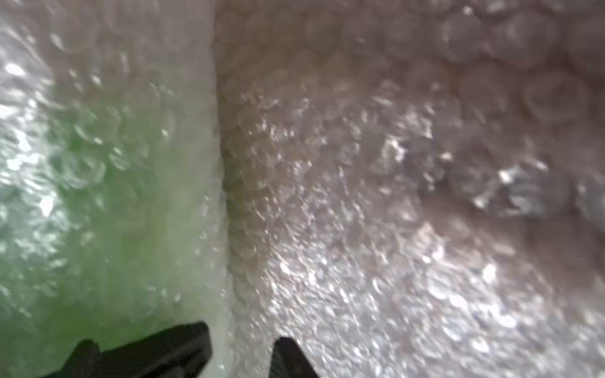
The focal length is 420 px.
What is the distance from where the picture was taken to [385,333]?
5.41 inches

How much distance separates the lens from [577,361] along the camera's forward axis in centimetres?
11.2

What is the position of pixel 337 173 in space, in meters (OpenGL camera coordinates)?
(0.008, 0.005, -0.121)

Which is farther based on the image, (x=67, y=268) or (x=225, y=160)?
(x=225, y=160)

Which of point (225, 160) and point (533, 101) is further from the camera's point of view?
point (225, 160)

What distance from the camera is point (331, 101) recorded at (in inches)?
4.43

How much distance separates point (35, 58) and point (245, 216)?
0.293 ft

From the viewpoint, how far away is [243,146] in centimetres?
13.5

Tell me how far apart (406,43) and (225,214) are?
8.1 centimetres

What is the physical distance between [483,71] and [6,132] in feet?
0.332

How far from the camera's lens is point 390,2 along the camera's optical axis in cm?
9.5

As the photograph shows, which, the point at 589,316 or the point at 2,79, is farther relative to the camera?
the point at 589,316

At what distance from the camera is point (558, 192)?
98 millimetres

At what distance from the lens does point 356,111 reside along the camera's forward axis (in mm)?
110

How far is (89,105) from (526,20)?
8.8 cm

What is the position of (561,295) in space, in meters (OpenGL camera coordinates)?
(0.050, -0.019, -0.107)

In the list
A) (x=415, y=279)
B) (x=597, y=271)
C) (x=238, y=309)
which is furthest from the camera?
(x=238, y=309)

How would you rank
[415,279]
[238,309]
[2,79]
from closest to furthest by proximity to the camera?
[2,79]
[415,279]
[238,309]

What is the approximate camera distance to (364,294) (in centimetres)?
13.5

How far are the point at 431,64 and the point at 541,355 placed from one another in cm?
6.6

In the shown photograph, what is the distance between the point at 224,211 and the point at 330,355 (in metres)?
0.056

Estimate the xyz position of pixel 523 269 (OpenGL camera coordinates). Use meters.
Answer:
(0.045, -0.015, -0.108)

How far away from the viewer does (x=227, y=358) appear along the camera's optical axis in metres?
0.171
